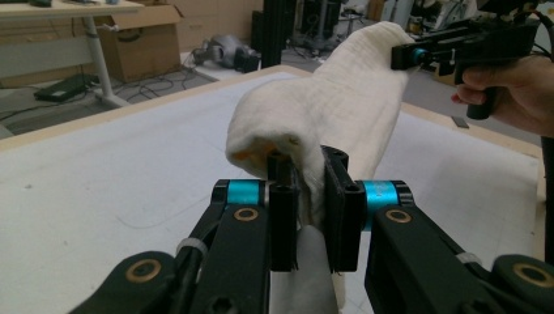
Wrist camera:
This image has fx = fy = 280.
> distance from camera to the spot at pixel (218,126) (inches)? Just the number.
16.9
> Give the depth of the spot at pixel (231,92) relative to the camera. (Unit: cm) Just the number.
54.6
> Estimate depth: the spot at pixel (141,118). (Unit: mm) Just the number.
433
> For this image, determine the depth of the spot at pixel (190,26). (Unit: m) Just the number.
2.728
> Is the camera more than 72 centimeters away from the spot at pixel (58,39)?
Yep
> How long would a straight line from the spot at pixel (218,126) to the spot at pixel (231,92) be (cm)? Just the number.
14.0
